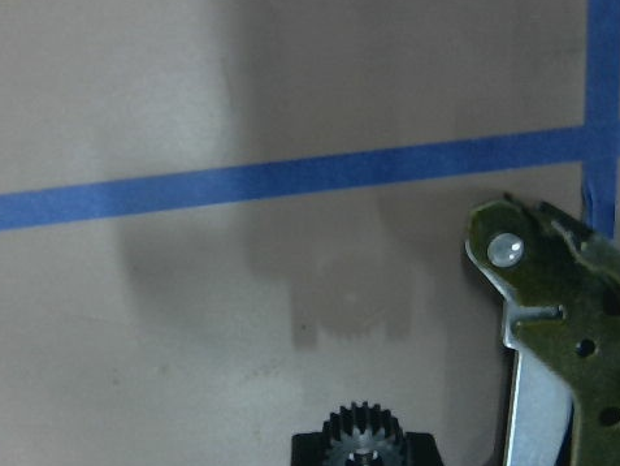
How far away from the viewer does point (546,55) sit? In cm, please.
16.2 centimetres
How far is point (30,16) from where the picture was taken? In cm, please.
15.1 centimetres
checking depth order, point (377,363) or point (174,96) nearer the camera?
Point (174,96)
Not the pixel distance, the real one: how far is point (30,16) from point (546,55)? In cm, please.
13.3 centimetres
